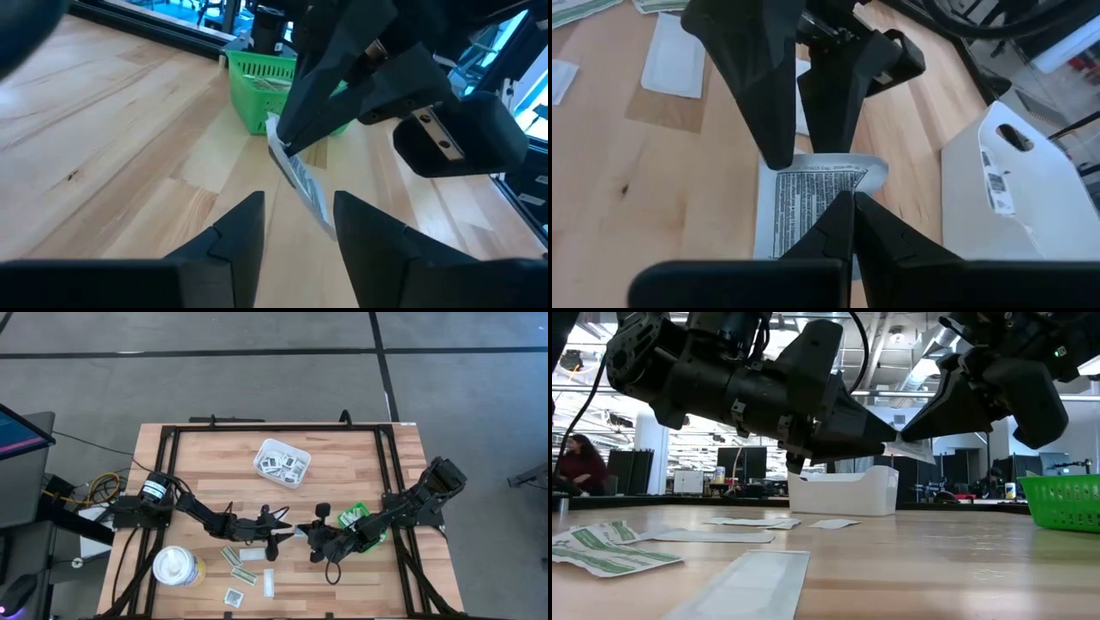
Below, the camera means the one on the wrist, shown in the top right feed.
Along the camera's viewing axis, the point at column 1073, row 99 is 302.8 cm out.
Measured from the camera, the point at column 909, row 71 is 18.1 cm away.
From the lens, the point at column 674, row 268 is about 3.5 cm away.
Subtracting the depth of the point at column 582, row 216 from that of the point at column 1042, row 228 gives 18.0 cm.
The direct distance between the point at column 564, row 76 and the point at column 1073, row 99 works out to 407.1 cm.
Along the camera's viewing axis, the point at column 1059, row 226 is 30.8 cm out.
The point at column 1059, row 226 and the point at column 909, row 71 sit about 27.6 cm from each other.
